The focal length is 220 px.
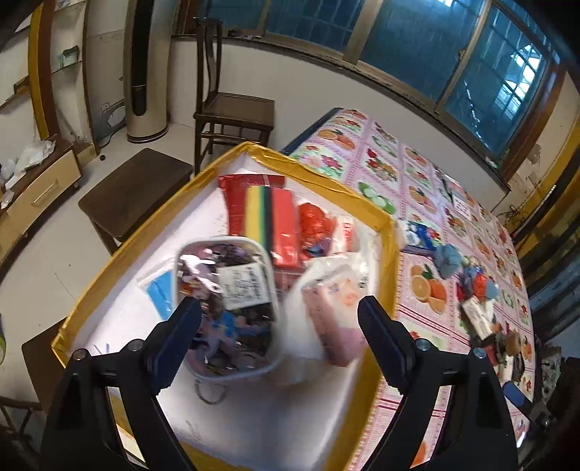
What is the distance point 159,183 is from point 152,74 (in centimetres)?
121.0

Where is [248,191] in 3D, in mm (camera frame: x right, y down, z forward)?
(-30, -46, 216)

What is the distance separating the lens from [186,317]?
0.09m

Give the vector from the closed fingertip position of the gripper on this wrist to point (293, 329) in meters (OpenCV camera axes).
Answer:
(0.012, 0.037, 0.033)

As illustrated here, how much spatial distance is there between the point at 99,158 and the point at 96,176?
0.24 metres

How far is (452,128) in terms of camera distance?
0.94 meters

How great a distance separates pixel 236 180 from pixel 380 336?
0.22m

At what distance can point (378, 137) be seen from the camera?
20.96 inches

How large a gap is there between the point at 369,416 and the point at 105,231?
68.9cm

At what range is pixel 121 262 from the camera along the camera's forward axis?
14.9 centimetres

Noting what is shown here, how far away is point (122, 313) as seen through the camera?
0.15 meters

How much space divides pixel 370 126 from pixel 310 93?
858mm

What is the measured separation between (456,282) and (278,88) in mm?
1432

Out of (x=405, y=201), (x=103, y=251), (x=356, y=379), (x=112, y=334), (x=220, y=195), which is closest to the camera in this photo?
(x=112, y=334)

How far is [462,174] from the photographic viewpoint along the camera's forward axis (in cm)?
105.3

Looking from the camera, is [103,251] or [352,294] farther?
[103,251]

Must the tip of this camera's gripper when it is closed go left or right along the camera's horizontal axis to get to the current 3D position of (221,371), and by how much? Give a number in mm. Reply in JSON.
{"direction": "left", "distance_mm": 37}

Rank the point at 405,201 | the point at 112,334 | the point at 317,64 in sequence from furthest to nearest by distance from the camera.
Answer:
the point at 317,64 > the point at 405,201 > the point at 112,334

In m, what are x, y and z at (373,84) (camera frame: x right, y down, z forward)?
(0.551, -0.892, 0.990)

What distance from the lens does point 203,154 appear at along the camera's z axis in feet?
4.41

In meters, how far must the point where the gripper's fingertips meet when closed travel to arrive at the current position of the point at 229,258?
0.04

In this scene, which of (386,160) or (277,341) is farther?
(386,160)

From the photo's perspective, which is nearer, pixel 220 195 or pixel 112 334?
pixel 112 334

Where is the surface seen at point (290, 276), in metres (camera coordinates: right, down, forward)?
(0.010, 0.033, 0.187)

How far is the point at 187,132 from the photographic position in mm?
1648

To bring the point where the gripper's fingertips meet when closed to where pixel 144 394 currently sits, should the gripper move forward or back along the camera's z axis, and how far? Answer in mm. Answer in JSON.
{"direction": "back", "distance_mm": 86}

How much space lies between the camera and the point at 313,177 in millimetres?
280
